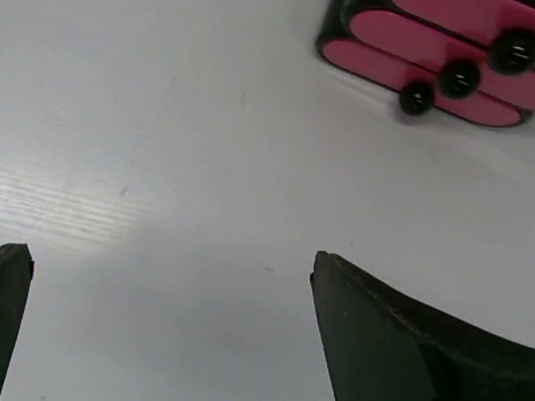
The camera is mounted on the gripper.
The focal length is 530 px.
| TCP approach offset of the black knob at (515, 52) | 20 centimeters. |
| lateral correction for the black knob at (515, 52) | Right by 21 centimeters. |
